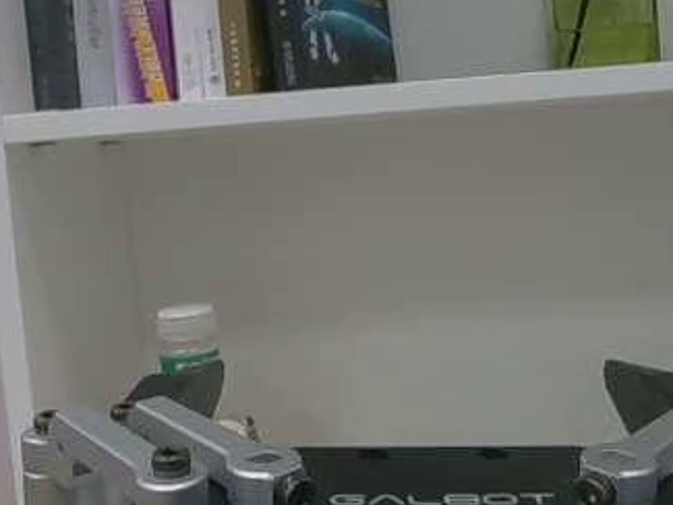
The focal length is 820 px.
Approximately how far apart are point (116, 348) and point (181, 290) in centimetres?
8.9

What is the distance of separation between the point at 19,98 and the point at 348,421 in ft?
1.370

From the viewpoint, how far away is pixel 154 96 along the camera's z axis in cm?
58.4

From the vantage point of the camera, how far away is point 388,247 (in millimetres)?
761

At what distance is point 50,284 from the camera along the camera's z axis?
586mm

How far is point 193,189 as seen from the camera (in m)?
0.764

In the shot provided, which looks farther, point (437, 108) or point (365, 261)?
point (365, 261)

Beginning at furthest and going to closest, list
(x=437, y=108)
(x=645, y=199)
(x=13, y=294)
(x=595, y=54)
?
(x=645, y=199) → (x=595, y=54) → (x=13, y=294) → (x=437, y=108)

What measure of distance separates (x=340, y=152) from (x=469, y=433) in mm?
292

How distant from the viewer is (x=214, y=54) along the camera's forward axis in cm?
56.1

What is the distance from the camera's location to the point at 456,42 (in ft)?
2.393

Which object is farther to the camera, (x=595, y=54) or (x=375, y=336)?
(x=375, y=336)

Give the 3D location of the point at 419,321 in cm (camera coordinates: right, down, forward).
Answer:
(7.8, 6.4, 76.9)

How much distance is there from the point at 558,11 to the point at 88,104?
0.396m

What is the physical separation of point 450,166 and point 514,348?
0.594 feet

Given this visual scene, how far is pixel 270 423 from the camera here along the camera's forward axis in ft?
2.602

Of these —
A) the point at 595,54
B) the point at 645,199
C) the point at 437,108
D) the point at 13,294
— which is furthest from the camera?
the point at 645,199

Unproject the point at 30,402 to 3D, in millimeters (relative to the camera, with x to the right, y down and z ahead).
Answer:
(-199, 97, 550)

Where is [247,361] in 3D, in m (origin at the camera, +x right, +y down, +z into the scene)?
(-0.083, 0.102, 0.785)

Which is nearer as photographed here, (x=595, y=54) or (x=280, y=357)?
(x=595, y=54)

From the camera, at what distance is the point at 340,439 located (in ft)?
2.589

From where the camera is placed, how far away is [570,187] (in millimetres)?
742

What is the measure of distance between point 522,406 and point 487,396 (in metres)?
0.035
